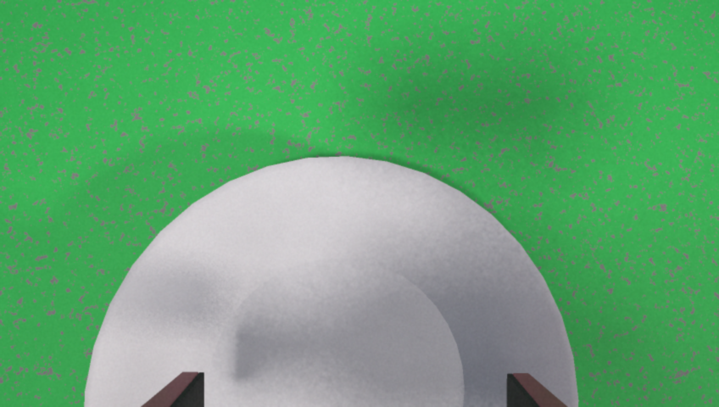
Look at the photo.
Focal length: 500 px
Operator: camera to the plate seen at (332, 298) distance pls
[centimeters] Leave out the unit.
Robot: 19.8
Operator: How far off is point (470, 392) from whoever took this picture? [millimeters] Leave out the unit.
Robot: 195
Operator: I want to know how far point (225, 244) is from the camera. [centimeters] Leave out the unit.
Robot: 19.0
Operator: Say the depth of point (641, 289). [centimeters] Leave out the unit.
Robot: 21.0
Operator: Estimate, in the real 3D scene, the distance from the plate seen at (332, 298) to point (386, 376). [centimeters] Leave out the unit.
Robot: 3.7
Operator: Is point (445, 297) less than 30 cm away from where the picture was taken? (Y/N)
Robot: Y
